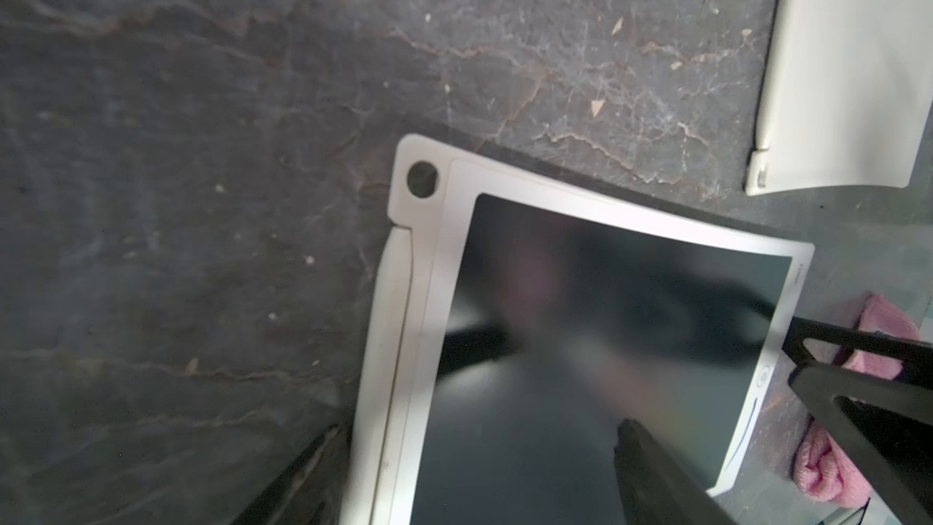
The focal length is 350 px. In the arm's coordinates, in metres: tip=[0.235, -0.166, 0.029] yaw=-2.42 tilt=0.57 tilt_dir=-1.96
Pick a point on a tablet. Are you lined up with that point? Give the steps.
Tablet: at (566, 309)
Going straight down, the gripper lands at: (455, 417)
Gap right in the picture ≈ 0.042 m
Gap up in the picture ≈ 0.025 m
Picture right, in the arm's axes = (cos(yaw), sin(yaw)) = (cos(-2.42), sin(-2.42)) = (-0.751, -0.661)
Picture up, in the arm's axes = (-sin(yaw), cos(yaw)) = (0.661, -0.751)
Move = gap right × picture right + gap up × picture up = 0.042 × (-0.751, -0.661) + 0.025 × (0.661, -0.751) = (-0.015, -0.047) m
Target = tip + move = (0.235, -0.166) + (-0.015, -0.047) = (0.220, -0.213) m
Distance to move = √((-0.015)² + (-0.047)²) = 0.049 m
Lined up (within 0.02 m)? 0.049 ≥ 0.02, so no
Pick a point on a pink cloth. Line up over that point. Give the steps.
Pink cloth: at (829, 478)
Going straight down, the gripper lands at: (455, 417)
Gap right in the picture ≈ 0.324 m
Gap up in the picture ≈ -0.164 m
Picture right, in the arm's axes = (cos(yaw), sin(yaw)) = (cos(-2.42), sin(-2.42)) = (-0.751, -0.661)
Picture up, in the arm's axes = (-sin(yaw), cos(yaw)) = (0.661, -0.751)
Move = gap right × picture right + gap up × picture up = 0.324 × (-0.751, -0.661) + (-0.164) × (0.661, -0.751) = (-0.352, -0.091) m
Target = tip + move = (0.235, -0.166) + (-0.352, -0.091) = (-0.117, -0.257) m
Distance to move = √((-0.352)² + (-0.091)²) = 0.364 m
Lined up already (within 0.02 m)? 0.364 ≥ 0.02, so no
